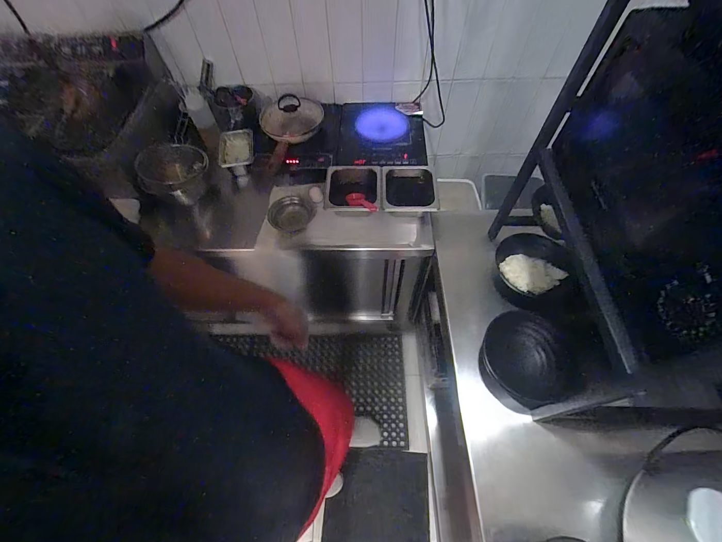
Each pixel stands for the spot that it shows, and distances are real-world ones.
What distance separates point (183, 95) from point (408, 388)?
1.567 meters

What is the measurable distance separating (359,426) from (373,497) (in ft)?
0.895

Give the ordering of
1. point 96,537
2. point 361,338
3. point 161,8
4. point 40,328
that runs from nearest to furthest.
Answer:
point 96,537
point 40,328
point 161,8
point 361,338

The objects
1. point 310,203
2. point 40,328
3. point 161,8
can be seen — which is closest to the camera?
point 40,328

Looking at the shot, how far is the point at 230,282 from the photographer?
0.614 m

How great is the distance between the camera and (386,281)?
129.2 centimetres

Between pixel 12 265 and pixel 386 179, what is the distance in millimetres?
818

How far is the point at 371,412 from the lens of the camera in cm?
141.5

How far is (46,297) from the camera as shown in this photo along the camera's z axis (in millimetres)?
428

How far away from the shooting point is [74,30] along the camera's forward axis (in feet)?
3.541

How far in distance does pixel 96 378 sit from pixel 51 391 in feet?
0.149

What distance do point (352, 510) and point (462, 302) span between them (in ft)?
3.164

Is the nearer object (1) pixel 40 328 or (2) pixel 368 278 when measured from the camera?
(1) pixel 40 328

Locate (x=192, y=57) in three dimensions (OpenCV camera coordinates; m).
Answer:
(-0.589, -0.745, 1.083)

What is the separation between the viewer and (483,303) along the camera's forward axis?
1224 mm

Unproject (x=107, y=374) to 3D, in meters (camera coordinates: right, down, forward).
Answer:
(-0.363, 0.148, 0.444)

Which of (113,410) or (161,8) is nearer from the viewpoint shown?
(113,410)

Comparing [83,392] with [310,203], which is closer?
[83,392]

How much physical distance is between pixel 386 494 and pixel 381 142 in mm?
1367

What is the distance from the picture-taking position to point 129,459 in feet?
1.379

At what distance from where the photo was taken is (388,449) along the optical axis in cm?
135.5

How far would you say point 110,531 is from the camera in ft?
1.247

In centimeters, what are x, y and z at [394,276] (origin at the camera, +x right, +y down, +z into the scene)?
(13.8, 2.2, 126.3)
